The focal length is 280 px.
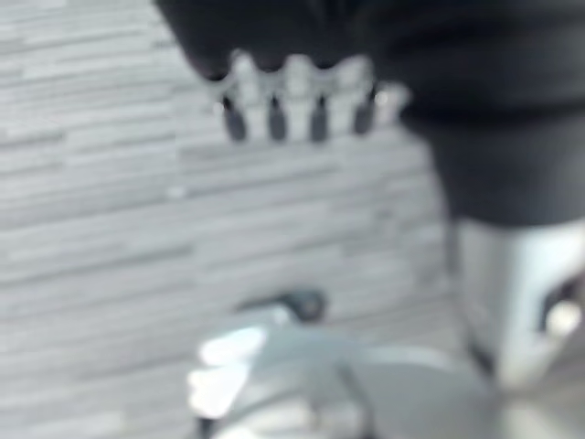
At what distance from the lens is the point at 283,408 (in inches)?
8.58

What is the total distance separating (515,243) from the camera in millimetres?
96

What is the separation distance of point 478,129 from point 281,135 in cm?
10.8

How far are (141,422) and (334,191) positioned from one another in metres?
0.550

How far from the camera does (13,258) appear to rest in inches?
19.39

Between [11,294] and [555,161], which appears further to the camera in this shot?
[11,294]

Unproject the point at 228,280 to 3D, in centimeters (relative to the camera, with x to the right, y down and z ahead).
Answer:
(-12.7, 8.0, 51.9)

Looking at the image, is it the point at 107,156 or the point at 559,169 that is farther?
the point at 107,156

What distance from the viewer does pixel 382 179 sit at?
57.5cm

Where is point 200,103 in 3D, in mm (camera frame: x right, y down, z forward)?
(-194, -262, 568)

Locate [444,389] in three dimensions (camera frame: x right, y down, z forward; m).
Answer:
(0.102, 0.108, 0.202)

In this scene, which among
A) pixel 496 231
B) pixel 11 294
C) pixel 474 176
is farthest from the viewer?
pixel 11 294

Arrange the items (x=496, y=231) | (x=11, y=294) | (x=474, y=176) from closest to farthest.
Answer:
1. (x=474, y=176)
2. (x=496, y=231)
3. (x=11, y=294)

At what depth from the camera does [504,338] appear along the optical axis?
5.24 inches

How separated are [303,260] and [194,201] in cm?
23.1

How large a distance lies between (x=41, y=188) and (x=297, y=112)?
49.2 centimetres

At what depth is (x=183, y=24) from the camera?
0.074 metres

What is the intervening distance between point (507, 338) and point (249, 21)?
16.0 centimetres

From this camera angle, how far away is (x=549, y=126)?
0.068 metres

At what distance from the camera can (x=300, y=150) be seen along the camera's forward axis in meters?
0.571

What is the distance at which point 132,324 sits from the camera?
503mm

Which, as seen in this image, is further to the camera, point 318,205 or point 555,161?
point 318,205

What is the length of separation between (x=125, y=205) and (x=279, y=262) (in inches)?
11.68
